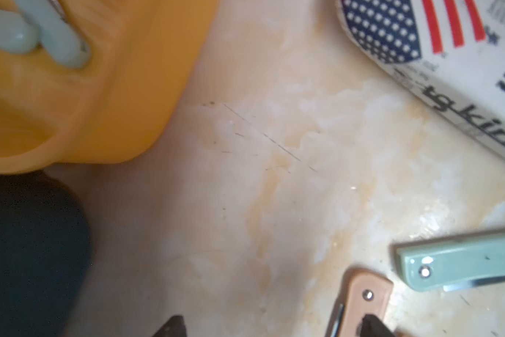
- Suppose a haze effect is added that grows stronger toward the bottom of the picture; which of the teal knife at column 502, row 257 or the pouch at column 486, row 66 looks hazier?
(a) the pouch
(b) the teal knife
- b
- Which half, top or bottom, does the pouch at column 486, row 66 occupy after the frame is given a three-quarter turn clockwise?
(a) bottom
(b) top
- b
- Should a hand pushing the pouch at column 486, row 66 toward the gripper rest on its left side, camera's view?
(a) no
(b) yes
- a
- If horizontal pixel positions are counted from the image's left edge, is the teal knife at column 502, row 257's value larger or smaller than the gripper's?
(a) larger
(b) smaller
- a
